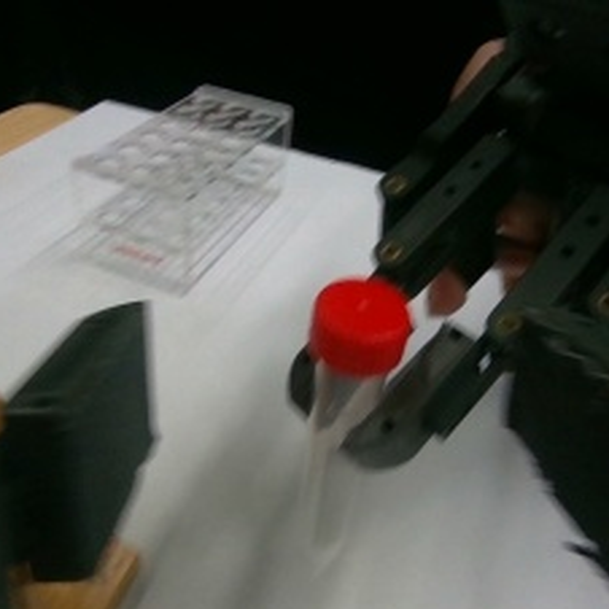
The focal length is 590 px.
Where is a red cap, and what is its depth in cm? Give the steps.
Pixel: (362, 322)
Edge pixels: (311, 327), (410, 327)
Size in the image = 410 - 311 = 99 px
Physical size ~ 2.1 cm
Depth = focal length * physical size / size in the image = 590 * 2.1 / 99 = 12.5 cm
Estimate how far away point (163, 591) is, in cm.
23.5
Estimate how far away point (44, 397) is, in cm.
7.3
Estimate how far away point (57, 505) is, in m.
0.07
